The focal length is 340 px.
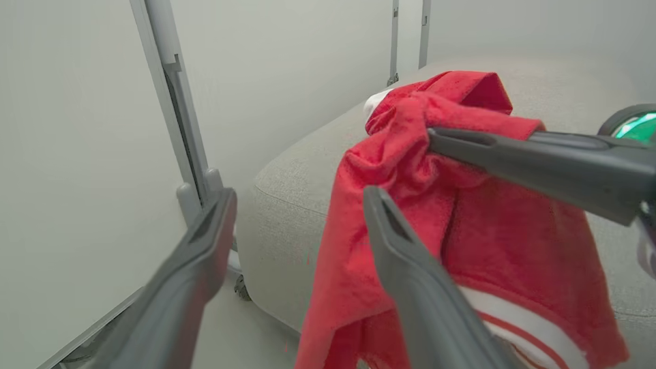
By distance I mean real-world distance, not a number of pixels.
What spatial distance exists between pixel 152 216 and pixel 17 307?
0.26 m

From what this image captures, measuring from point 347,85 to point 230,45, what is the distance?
0.58m

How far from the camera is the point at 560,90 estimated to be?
0.68 m

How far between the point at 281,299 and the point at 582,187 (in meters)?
0.46

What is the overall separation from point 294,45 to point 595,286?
2.968 ft

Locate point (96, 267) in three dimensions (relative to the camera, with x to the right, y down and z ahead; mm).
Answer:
(-424, 152, 586)

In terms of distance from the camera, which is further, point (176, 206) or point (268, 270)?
point (176, 206)

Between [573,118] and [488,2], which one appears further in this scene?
[488,2]

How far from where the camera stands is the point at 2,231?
1.474 feet

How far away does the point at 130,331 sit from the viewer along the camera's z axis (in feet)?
0.20

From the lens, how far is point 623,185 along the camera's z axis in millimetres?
112

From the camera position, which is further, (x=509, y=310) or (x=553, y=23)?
(x=553, y=23)

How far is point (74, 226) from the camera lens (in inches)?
21.17

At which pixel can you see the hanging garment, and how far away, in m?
[486, 245], 0.163 m

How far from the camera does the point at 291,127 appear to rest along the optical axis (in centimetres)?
99.7

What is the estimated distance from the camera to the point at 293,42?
910 mm

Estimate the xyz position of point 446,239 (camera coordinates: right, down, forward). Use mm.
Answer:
(58, 27, 167)

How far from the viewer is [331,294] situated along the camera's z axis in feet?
0.43
